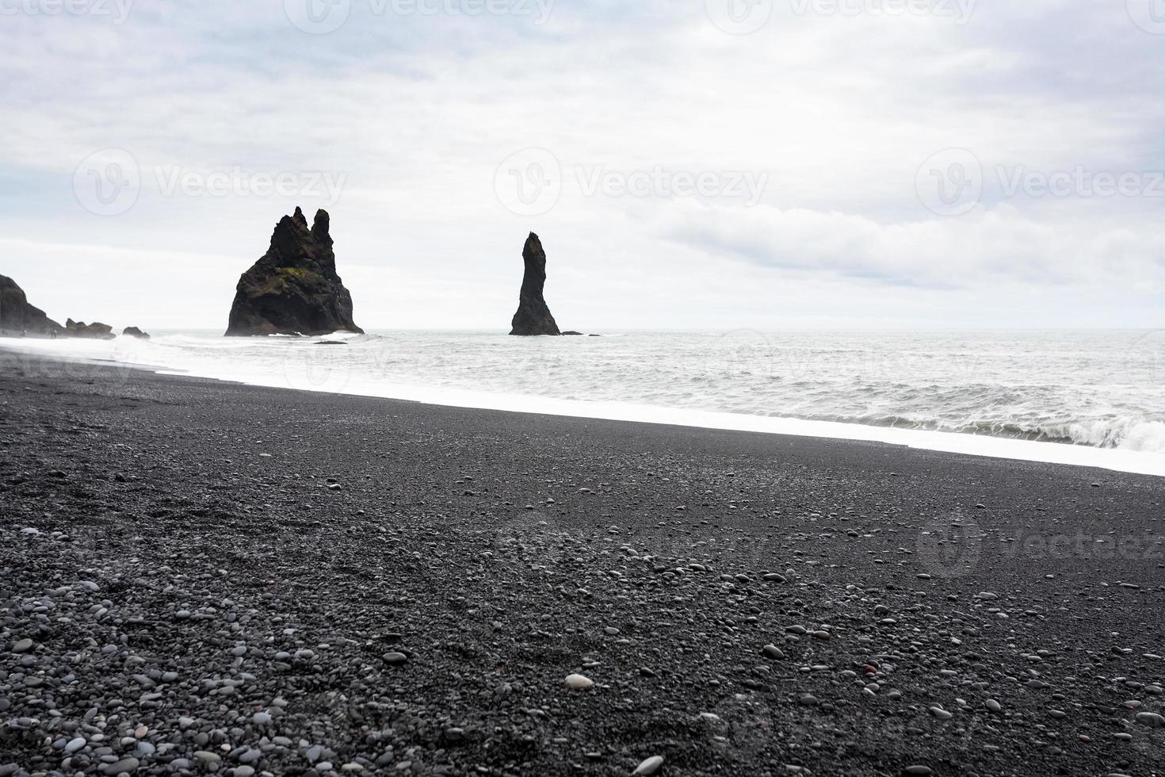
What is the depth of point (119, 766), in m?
2.176
